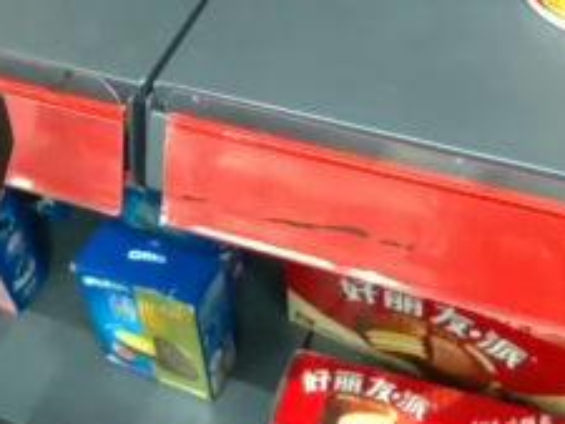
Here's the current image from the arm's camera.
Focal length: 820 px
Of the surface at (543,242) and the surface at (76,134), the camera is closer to the surface at (543,242).
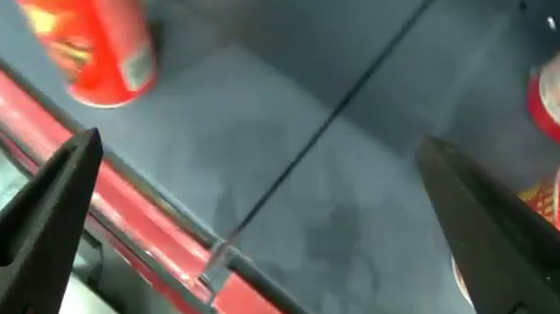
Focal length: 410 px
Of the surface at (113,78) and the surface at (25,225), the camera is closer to the surface at (25,225).
